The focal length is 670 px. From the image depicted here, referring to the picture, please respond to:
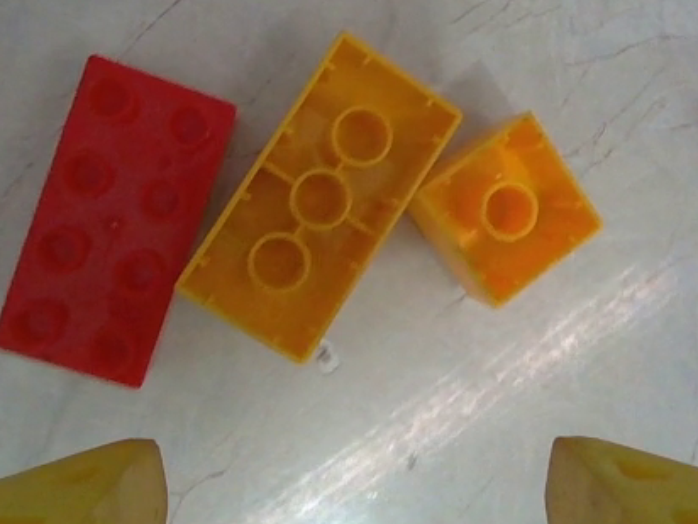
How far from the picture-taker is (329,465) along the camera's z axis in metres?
0.168

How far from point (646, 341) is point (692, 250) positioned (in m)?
0.027

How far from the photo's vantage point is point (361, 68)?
13.9 cm

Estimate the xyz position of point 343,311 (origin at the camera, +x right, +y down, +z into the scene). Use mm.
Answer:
(-1, 12, 164)

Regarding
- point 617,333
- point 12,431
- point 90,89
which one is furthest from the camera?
point 617,333

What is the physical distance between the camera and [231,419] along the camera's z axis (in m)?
0.163

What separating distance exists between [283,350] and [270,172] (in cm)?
3.7

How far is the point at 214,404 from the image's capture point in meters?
0.162

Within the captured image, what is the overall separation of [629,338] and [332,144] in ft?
0.318

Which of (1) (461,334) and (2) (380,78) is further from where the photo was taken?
(1) (461,334)

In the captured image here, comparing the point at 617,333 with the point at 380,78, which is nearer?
the point at 380,78

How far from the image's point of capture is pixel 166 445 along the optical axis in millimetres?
161

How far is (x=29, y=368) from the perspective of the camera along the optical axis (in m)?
0.155

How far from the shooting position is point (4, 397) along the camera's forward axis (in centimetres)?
15.5

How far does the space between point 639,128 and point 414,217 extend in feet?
0.219

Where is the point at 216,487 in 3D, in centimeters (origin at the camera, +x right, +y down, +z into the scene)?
(-3.2, 5.4, 16.4)

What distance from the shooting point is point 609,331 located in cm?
17.5

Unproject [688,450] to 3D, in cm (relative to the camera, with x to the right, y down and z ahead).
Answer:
(9.2, 5.1, 18.3)

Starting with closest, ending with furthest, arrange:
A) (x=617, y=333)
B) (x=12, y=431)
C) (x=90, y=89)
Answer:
1. (x=90, y=89)
2. (x=12, y=431)
3. (x=617, y=333)

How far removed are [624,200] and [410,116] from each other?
0.067 m

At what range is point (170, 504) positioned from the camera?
163mm

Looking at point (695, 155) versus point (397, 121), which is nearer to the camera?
point (397, 121)

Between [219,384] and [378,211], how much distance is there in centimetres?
5.8
